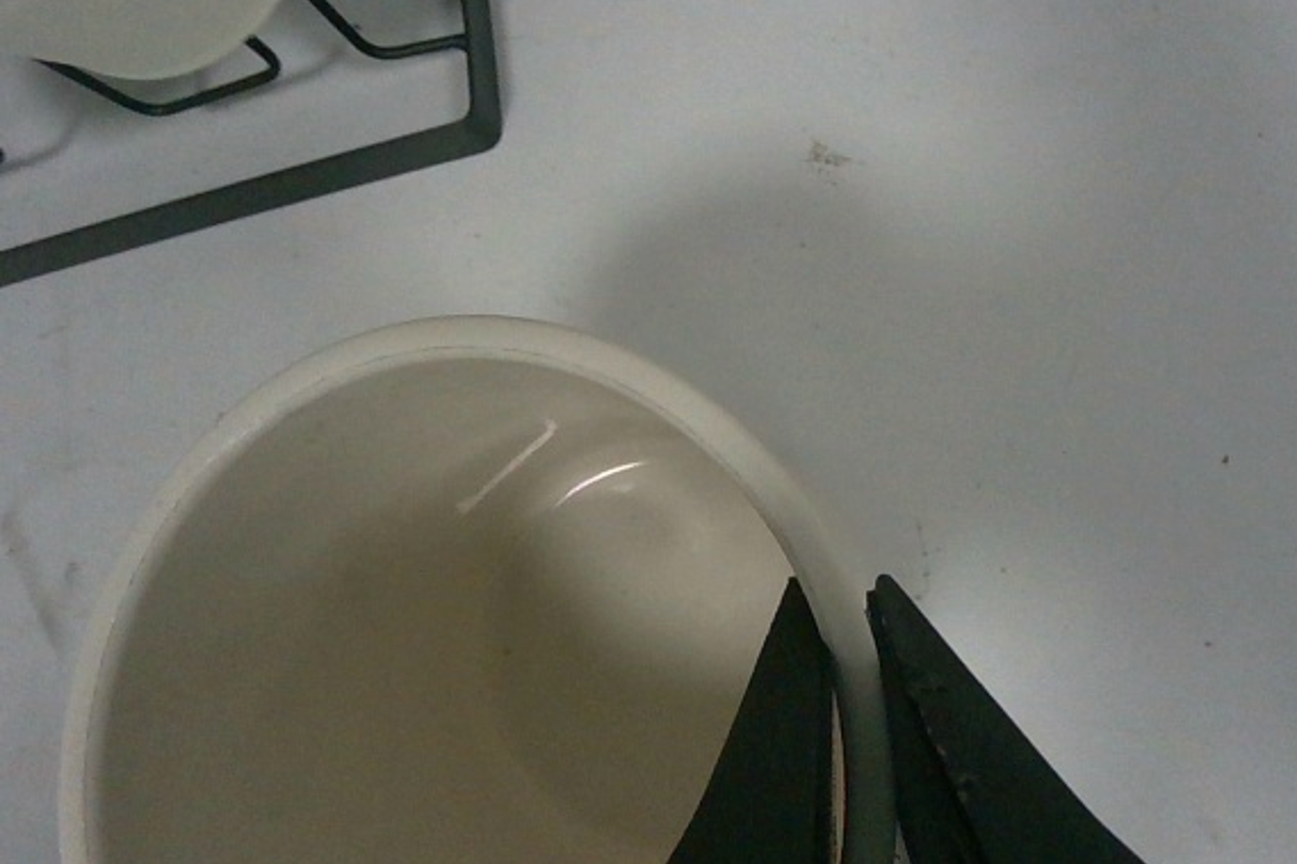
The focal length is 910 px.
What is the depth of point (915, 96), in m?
0.199
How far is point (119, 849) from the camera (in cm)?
9.4
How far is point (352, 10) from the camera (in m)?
0.234
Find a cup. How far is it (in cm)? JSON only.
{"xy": [498, 716], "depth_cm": 15.7}
